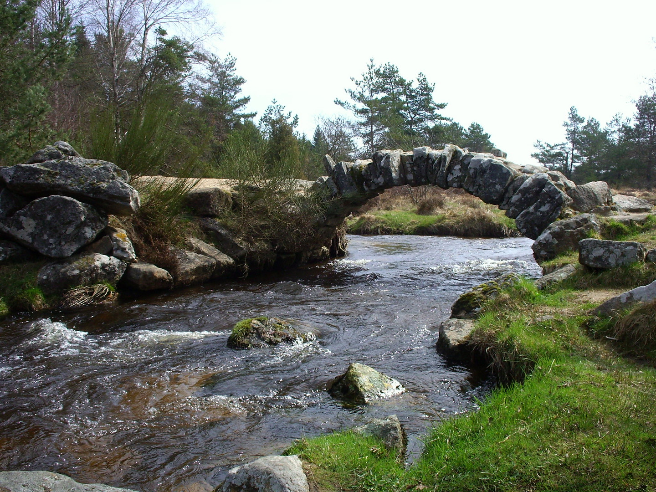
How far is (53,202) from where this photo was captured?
8383 millimetres

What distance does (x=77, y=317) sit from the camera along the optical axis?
25.0ft

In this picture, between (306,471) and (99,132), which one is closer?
(306,471)

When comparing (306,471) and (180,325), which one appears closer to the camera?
(306,471)

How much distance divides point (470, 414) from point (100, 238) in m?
8.09

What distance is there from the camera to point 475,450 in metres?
2.89

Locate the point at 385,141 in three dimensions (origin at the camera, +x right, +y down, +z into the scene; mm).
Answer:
(4351, -7957, 34750)

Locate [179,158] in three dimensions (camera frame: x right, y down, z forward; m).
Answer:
(-4.04, -2.37, 12.41)

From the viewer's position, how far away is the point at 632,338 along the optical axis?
169 inches

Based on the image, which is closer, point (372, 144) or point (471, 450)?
point (471, 450)

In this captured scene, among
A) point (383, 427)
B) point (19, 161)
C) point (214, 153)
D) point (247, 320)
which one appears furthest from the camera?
point (214, 153)

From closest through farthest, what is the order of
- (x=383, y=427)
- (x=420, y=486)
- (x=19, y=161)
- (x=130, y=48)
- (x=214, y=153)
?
(x=420, y=486) → (x=383, y=427) → (x=19, y=161) → (x=130, y=48) → (x=214, y=153)

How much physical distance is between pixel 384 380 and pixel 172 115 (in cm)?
1236

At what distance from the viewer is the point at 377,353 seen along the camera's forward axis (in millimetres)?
5918

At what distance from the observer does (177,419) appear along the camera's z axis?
13.7ft

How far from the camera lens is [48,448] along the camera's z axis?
12.2ft

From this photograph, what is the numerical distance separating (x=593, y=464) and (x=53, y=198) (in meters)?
9.01

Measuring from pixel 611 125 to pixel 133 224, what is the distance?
1714 inches

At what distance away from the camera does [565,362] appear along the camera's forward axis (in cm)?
412

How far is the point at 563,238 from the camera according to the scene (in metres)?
8.24

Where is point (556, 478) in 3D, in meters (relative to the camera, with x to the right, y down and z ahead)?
(1.26, 1.27, 2.51)

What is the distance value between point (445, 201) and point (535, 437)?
24.0 meters

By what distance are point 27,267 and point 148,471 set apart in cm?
659
